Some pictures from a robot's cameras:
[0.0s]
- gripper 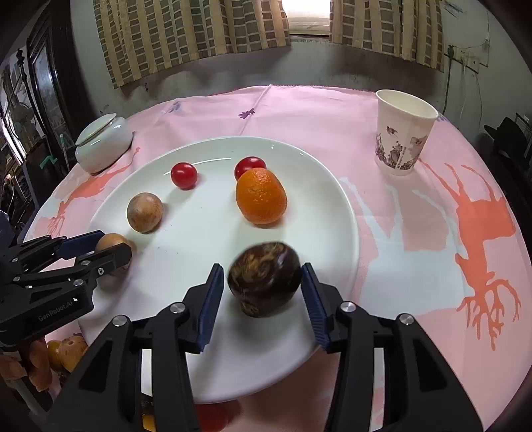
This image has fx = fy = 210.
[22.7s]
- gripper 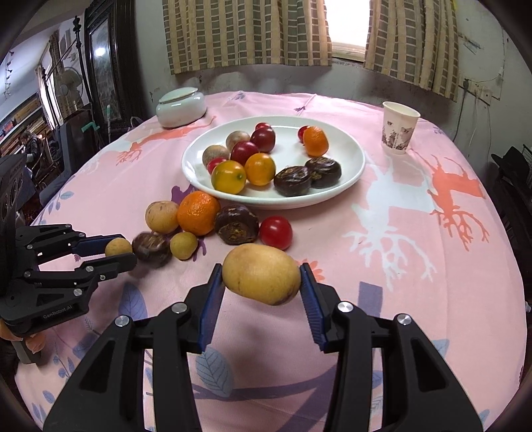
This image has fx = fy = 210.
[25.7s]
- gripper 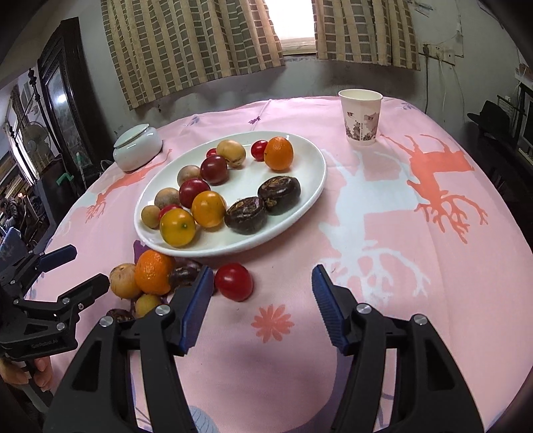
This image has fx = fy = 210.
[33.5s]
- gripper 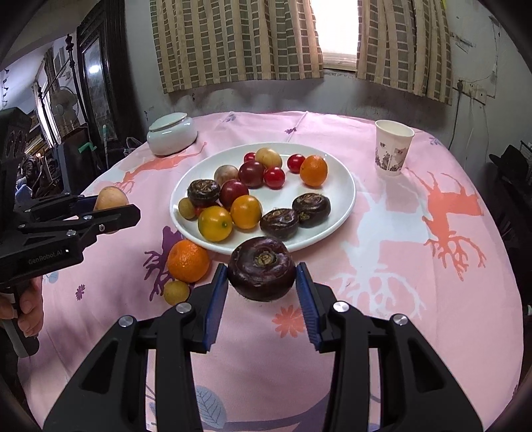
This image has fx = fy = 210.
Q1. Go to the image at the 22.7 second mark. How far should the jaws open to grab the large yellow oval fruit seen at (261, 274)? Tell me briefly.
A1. The breadth of the large yellow oval fruit seen at (261, 274) is about 3.0 cm.

